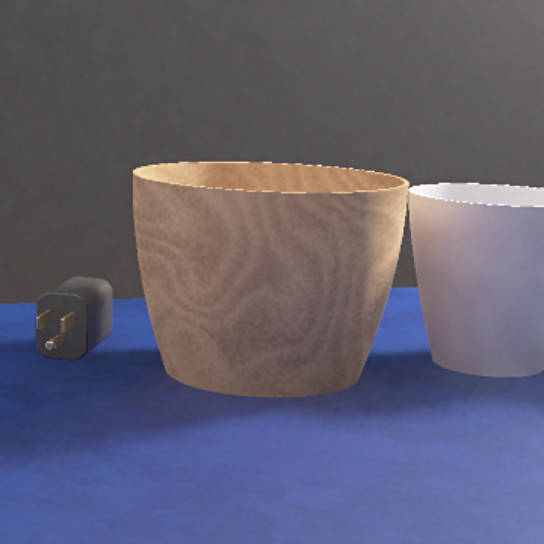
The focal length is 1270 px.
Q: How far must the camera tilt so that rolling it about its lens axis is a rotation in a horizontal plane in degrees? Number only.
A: 80
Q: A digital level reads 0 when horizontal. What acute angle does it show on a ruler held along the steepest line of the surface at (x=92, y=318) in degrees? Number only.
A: 90
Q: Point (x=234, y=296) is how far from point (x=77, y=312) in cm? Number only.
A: 11
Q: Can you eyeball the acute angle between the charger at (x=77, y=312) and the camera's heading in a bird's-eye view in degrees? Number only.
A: 8
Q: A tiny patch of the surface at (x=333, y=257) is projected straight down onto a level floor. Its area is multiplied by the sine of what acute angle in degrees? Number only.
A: 7
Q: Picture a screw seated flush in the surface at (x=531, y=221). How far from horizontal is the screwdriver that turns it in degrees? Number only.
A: 5
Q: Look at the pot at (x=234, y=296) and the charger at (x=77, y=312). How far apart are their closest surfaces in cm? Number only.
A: 3
